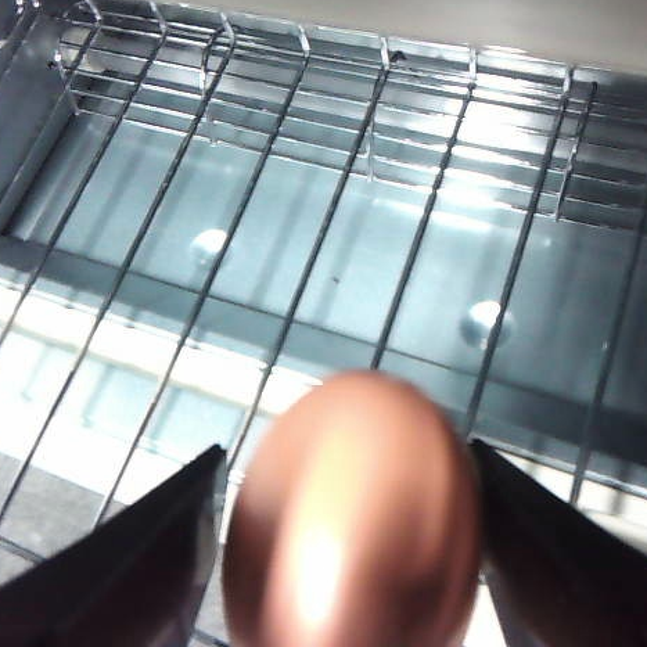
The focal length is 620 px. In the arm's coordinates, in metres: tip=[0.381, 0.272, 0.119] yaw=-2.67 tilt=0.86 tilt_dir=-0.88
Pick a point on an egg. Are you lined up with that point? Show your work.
Egg: at (353, 546)
Spot straight below the gripper: (349, 462)
Offset right in the picture ~ 0.006 m
Offset up in the picture ~ -0.017 m
Picture right, in the arm's axes = (cos(yaw), sin(yaw)) = (cos(-2.67), sin(-2.67)) = (-0.891, -0.454)
Picture up, in the arm's axes = (-sin(yaw), cos(yaw)) = (0.454, -0.891)
Move = offset right * picture right + offset up * picture up = 0.006 * (-0.891, -0.454) + (-0.017) * (0.454, -0.891) = (-0.013, 0.012) m
New position = tip + move = (0.381, 0.272) + (-0.013, 0.012) = (0.368, 0.284) m
Distance to move = sqrt((-0.013)**2 + 0.012**2) = 0.018 m
Lined up (within 0.02 m)? 0.018 < 0.02, so yes
